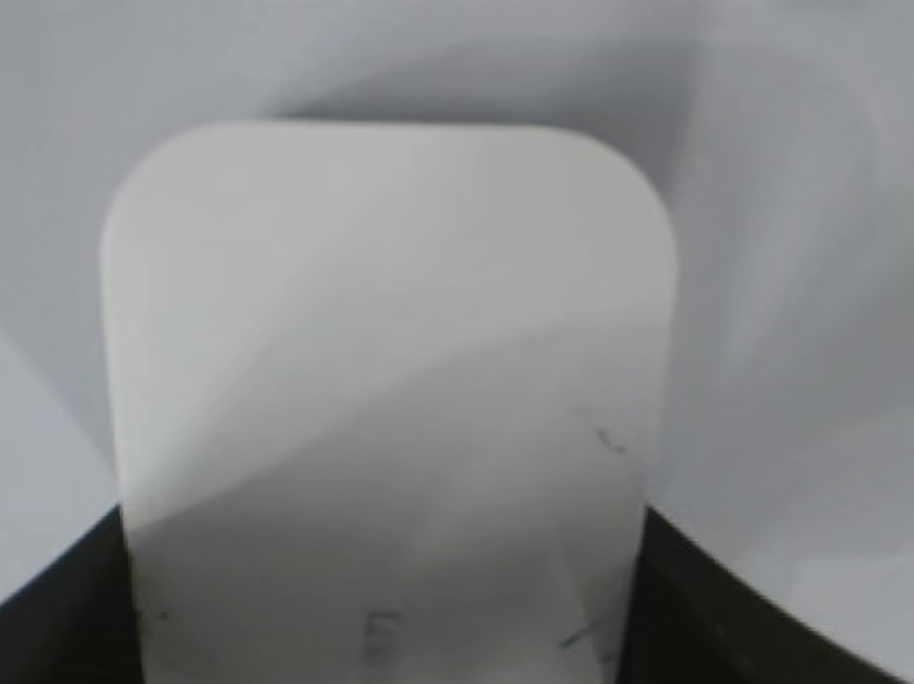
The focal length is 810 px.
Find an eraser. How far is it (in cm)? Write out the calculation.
Position in the image: (382, 332)
Edge pixels: (117, 460), (646, 460)
Apparent span = 646 - 117 = 529 px
Real span ≈ 6.0 cm
Distance from the camera = focal length · real span / apparent span = 810 · 6.0 / 529 = 9.2 cm
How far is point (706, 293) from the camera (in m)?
0.116
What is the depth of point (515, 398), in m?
0.091
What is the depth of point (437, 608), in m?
0.099
